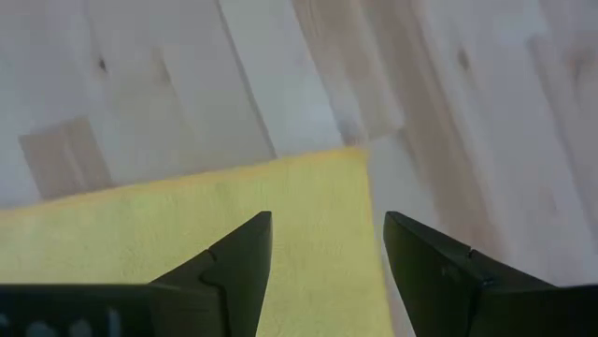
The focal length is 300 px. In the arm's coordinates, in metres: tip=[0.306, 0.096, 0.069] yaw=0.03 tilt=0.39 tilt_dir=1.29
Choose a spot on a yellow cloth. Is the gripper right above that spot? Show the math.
Yellow cloth: at (115, 235)
Where the gripper would land: (298, 200)
Offset right in the picture ≈ -0.108 m
Offset up in the picture ≈ -0.020 m
Picture right, in the arm's axes = (cos(yaw), sin(yaw)) = (cos(0.03), sin(0.03)) = (1.000, 0.030)
Picture up, in the arm's axes = (-sin(yaw), cos(yaw)) = (-0.030, 1.000)
Move = offset right · picture right + offset up · picture up = -0.108 · (1.000, 0.030) + (-0.020) · (-0.030, 1.000) = (-0.107, -0.023) m
New position = tip + move = (0.306, 0.096) + (-0.107, -0.023) = (0.199, 0.073) m
Length of the move = √((-0.107)² + (-0.023)²) = 0.109 m
Lined up (within 0.02 m)? 0.109 ≥ 0.02, so no
